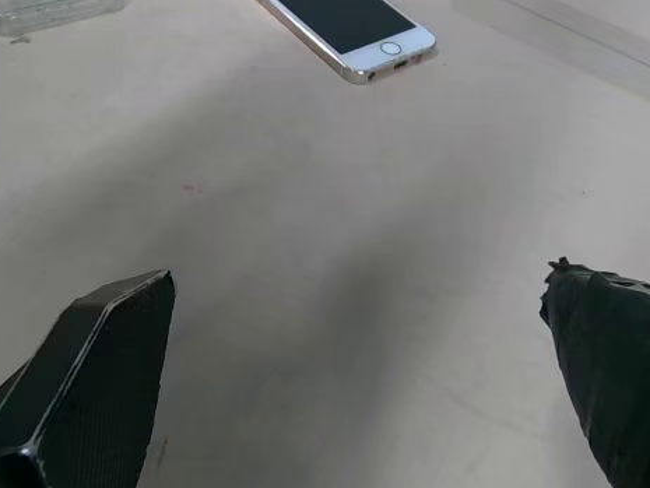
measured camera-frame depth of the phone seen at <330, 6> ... 28.8 centimetres
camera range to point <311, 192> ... 21.0 centimetres
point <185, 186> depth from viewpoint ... 20.5 centimetres
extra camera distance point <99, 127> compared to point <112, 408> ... 14.8 centimetres
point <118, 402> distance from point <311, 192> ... 14.4 centimetres
